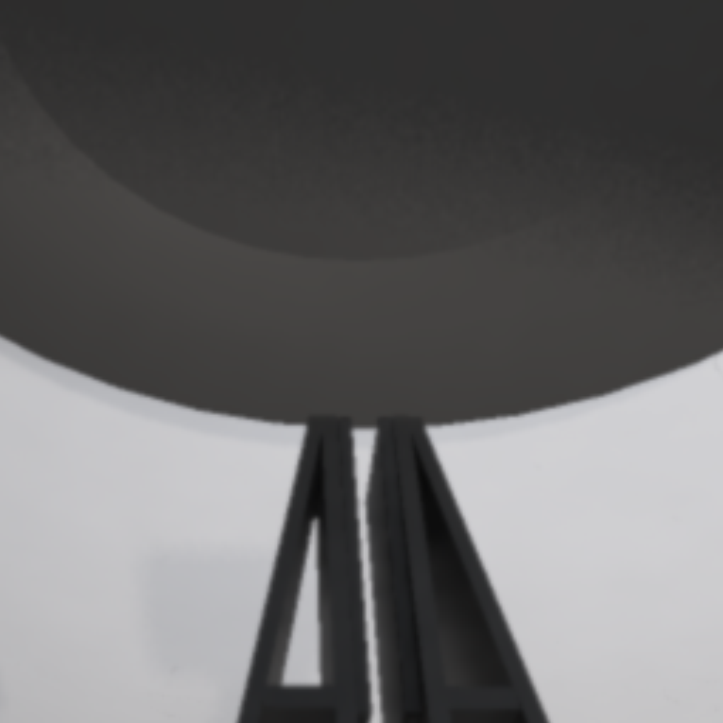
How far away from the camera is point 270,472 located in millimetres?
318

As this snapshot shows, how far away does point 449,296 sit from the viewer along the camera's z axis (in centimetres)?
23.7

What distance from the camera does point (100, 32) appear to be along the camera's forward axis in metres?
0.177

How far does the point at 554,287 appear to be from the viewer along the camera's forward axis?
232 mm
